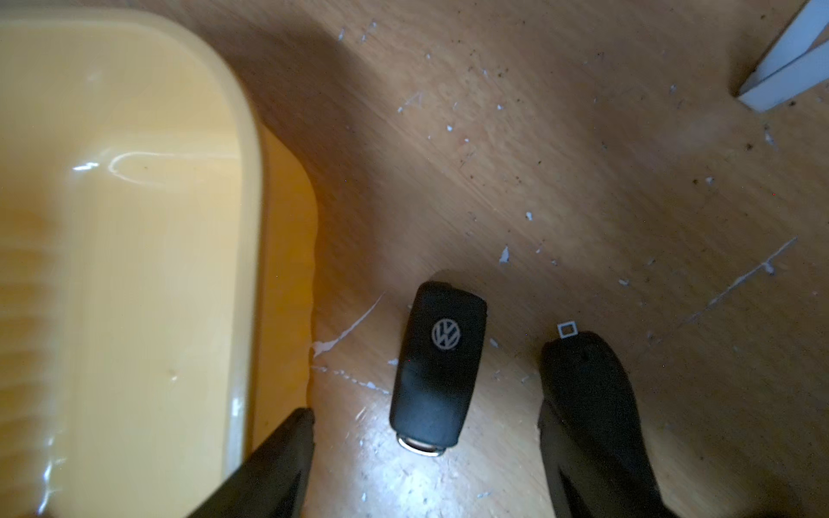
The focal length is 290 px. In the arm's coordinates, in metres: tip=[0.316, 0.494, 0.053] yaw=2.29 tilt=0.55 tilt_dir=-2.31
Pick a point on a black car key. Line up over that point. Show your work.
Black car key: at (442, 358)
Going straight down, the gripper lands at: (425, 393)
Error right in the image ≈ 0.008 m
Error up in the image ≈ 0.013 m
Image right, in the arm's axes = (cos(yaw), sin(yaw)) = (cos(2.29), sin(2.29)) = (-0.659, 0.752)
Image up, in the arm's axes = (-sin(yaw), cos(yaw)) = (-0.752, -0.659)
Move = error right * image right + error up * image up = 0.008 * (-0.659, 0.752) + 0.013 * (-0.752, -0.659) = (-0.015, -0.003) m
Goal = tip + move = (0.316, 0.494) + (-0.015, -0.003) = (0.301, 0.491) m
Distance to move = sqrt((-0.015)^2 + (-0.003)^2) = 0.015 m
Already lined up (within 0.02 m)? 0.015 < 0.02, so yes
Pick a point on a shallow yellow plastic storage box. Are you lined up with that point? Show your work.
Shallow yellow plastic storage box: at (248, 179)
Going straight down, the gripper lands at: (425, 393)
Error right in the image ≈ -0.048 m
Error up in the image ≈ 0.068 m
Image right, in the arm's axes = (cos(yaw), sin(yaw)) = (cos(2.29), sin(2.29)) = (-0.659, 0.752)
Image up, in the arm's axes = (-sin(yaw), cos(yaw)) = (-0.752, -0.659)
Move = error right * image right + error up * image up = -0.048 * (-0.659, 0.752) + 0.068 * (-0.752, -0.659) = (-0.020, -0.081) m
Goal = tip + move = (0.316, 0.494) + (-0.020, -0.081) = (0.296, 0.413) m
Distance to move = sqrt((-0.020)^2 + (-0.081)^2) = 0.083 m
Lined up (within 0.02 m)? 0.083 >= 0.02, so no
